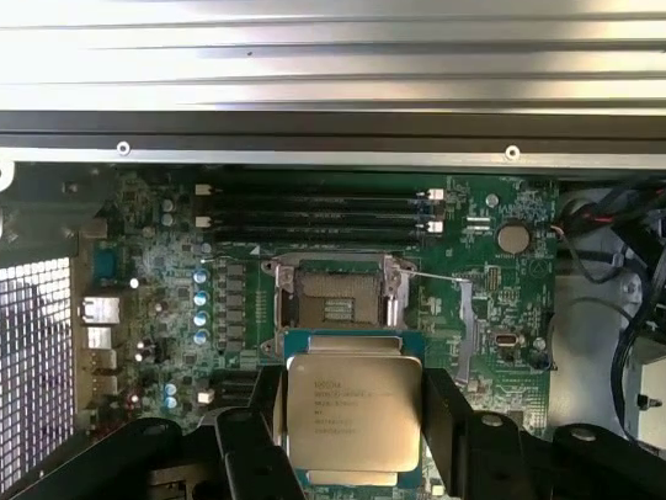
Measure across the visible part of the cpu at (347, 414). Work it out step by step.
True span ≈ 4.1 cm
Edge pixels: (347, 484), (349, 336)
Span in pixels = √((349 - 347)² + (484 - 336)²) = 148 px
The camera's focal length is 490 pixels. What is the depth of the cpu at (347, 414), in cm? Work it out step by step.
Depth = focal length × true span / span in pixels = 490 × 4.1 / 148 = 13.6 cm
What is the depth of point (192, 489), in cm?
9.7
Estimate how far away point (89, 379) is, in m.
0.317
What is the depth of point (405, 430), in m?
0.132
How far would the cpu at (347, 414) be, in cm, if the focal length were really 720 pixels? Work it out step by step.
Depth = focal length × true span / span in pixels = 720 × 4.1 / 148 = 19.9 cm
